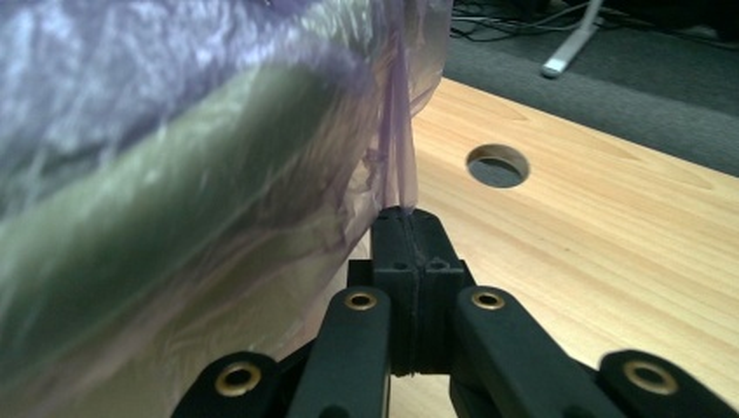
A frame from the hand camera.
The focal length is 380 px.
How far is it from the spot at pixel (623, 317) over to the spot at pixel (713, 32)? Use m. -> 1.96 m
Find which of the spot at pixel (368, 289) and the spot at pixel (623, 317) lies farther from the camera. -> the spot at pixel (623, 317)
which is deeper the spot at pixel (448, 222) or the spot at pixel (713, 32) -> the spot at pixel (713, 32)
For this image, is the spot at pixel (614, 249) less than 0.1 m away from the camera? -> no
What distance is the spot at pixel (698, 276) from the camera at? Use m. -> 0.24 m
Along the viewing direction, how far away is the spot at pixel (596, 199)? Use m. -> 0.28 m
